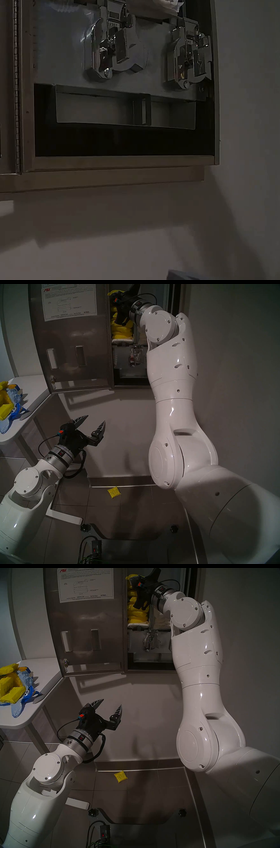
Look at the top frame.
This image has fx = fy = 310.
Which one is closer up, the cabinet at (122,161) or pixel (140,248)?
The cabinet at (122,161).
How far would I have to move to get from the cabinet at (122,161) to pixel (210,77) in a straight line? Round it.
7 inches.
What's the depth to pixel (182,113)? Round it.
18 inches.
Which one's further back, pixel (142,31) or pixel (26,34)?
Pixel (142,31).
Which is nearer to us in this shot, pixel (223,262) or pixel (210,77)?
Pixel (210,77).
camera to pixel (140,38) distance pls
Round it.
16 inches.
I need the actual distance from pixel (140,38) to pixel (140,248), not the on-screen one. Round it.
11 inches.
